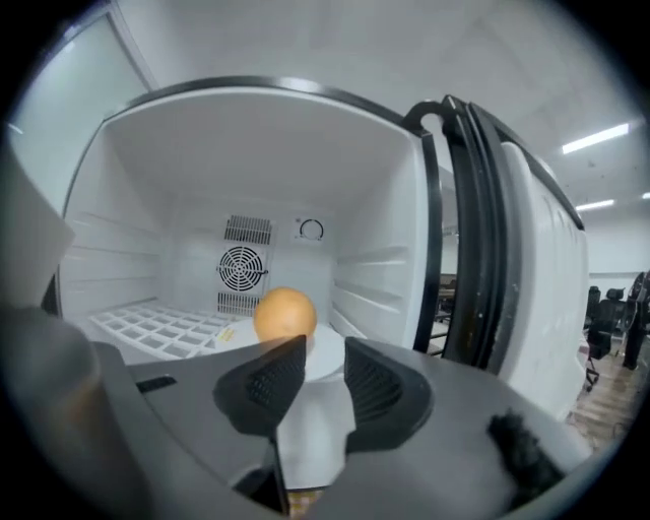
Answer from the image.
> Camera-to-fan grille located at column 241, row 269 range in metres?
~0.257 m
> How far away from the viewer does the spot at pixel column 263, row 282 sit in metres?
~0.266 m
> How far do you reckon the spot at pixel column 331, row 218 is from the spot at pixel column 266, row 137 in metres?
~0.188 m
